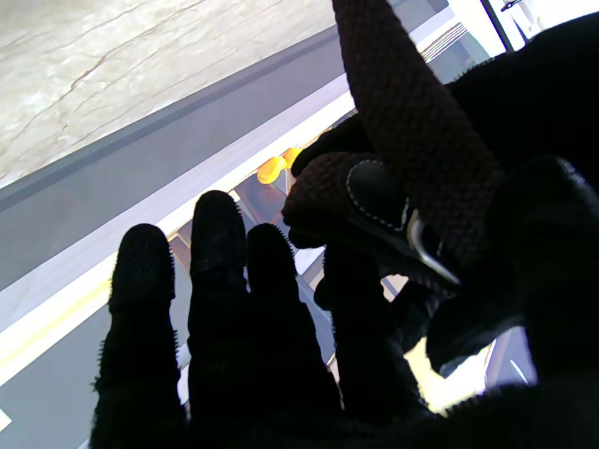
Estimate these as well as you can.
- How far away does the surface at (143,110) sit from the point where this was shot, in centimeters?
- Estimated at 40.5 centimeters.
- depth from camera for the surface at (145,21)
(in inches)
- That's 9.6 inches.
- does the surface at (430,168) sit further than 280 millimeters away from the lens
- no
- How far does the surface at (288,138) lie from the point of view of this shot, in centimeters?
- About 52.8 centimeters from the camera.
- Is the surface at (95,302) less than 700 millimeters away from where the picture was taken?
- yes
